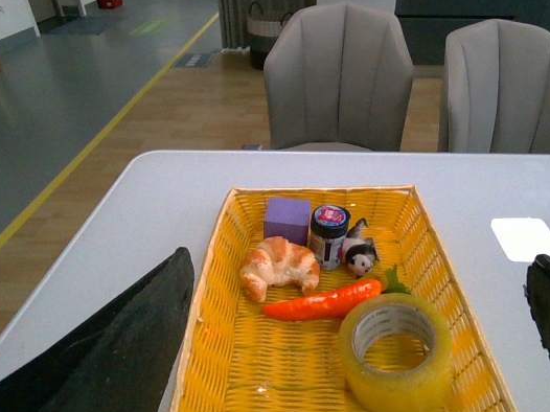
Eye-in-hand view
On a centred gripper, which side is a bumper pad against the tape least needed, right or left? left
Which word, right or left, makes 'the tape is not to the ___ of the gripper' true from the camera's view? left
